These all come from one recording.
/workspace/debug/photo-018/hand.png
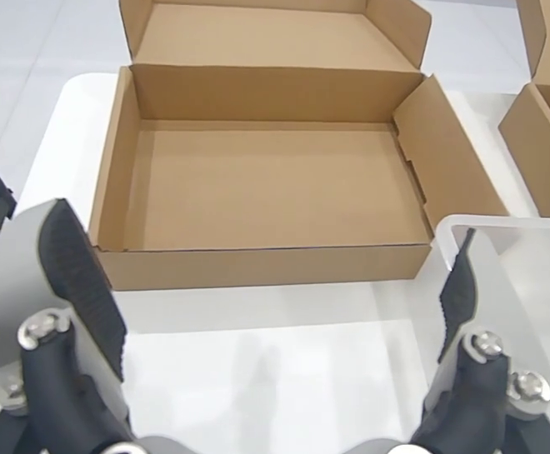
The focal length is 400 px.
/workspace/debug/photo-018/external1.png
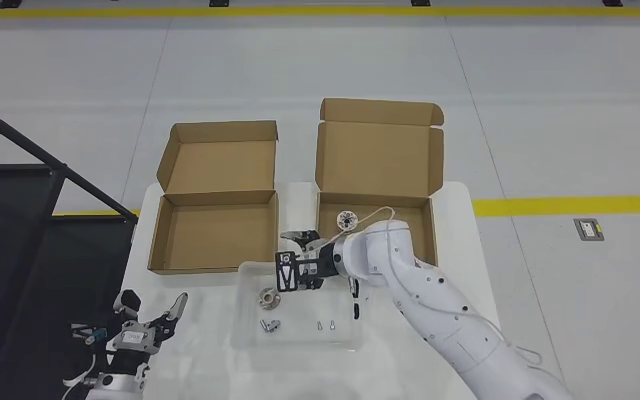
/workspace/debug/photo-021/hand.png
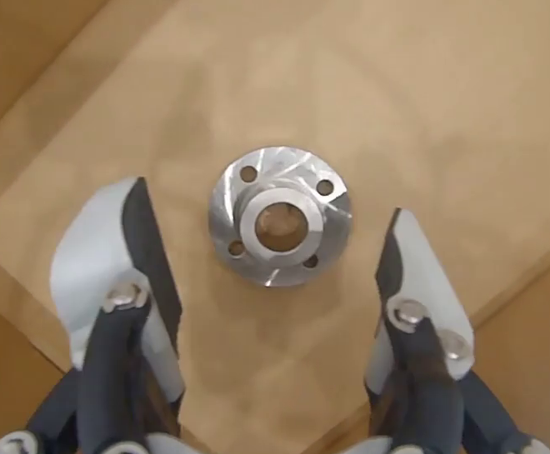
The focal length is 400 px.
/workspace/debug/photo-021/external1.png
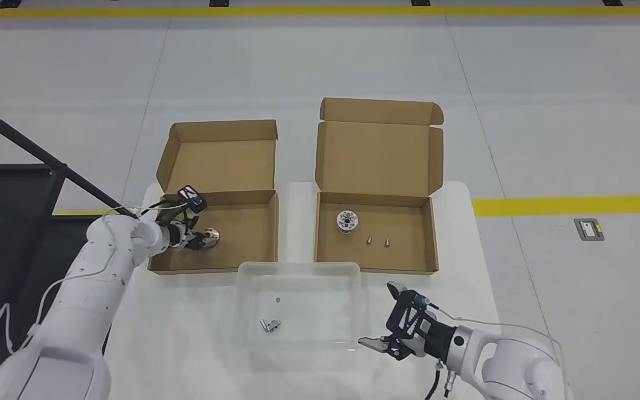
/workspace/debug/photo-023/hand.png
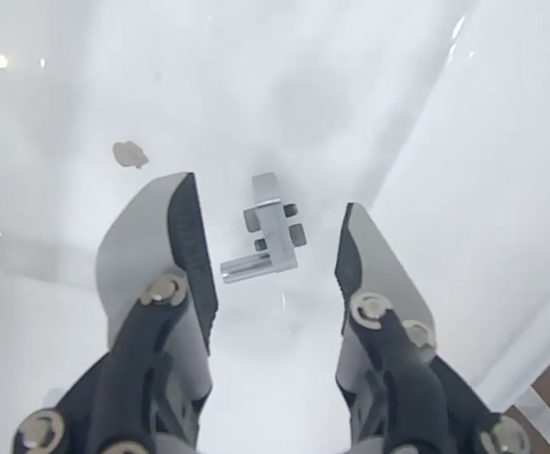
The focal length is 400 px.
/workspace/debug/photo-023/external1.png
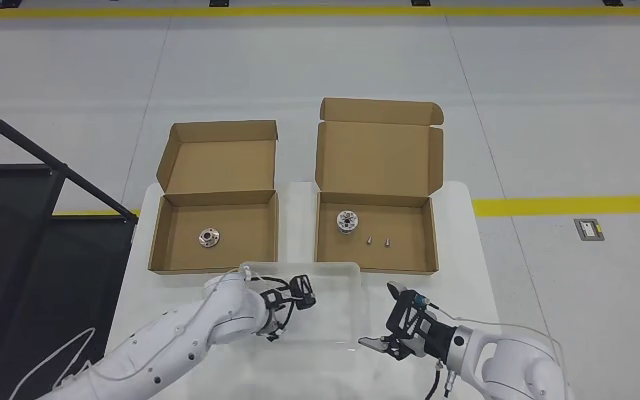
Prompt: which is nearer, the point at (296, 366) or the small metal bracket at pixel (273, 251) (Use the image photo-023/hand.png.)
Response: The small metal bracket at pixel (273, 251).

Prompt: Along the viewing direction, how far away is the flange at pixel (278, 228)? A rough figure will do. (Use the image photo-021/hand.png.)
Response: Approx. 16cm.

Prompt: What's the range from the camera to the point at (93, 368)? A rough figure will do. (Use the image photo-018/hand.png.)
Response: Approx. 9cm.

